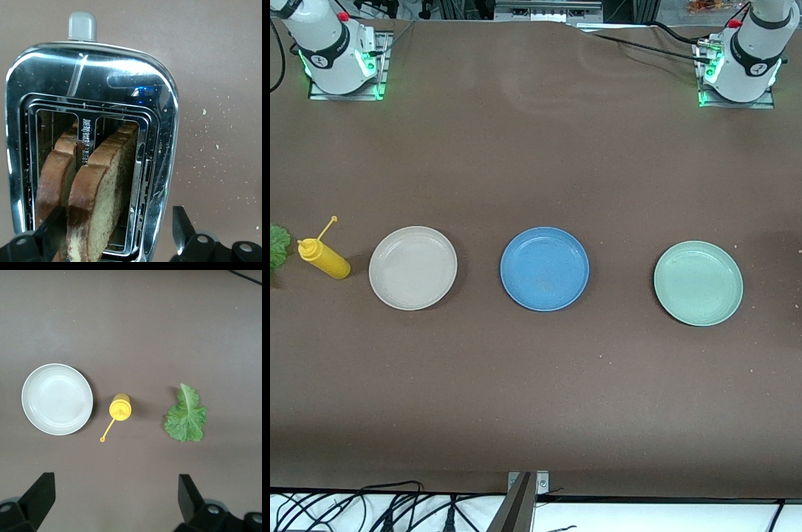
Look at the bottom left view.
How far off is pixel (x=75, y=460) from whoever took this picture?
628 millimetres
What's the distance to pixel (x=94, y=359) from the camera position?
583 millimetres
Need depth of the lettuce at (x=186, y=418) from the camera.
576 millimetres
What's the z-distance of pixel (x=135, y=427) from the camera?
607 millimetres
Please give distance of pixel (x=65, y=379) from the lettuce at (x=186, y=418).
349 millimetres
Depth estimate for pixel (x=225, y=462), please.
613 millimetres
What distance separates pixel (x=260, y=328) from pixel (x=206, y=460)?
394 millimetres
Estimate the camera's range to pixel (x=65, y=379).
588 millimetres
